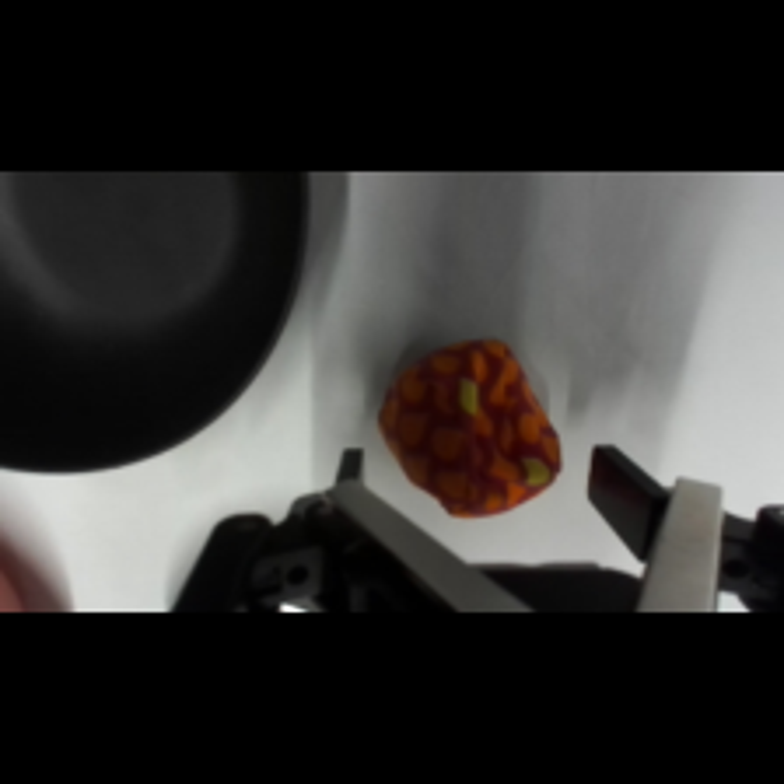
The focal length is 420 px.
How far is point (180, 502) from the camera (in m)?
0.200
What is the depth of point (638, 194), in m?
0.157
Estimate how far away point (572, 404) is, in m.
0.180
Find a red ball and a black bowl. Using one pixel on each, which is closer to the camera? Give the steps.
Red ball: at (470, 425), depth ≈ 14.2 cm
Black bowl: at (124, 316), depth ≈ 17.3 cm
Depths: 14.2 < 17.3
Closer to the camera: red ball
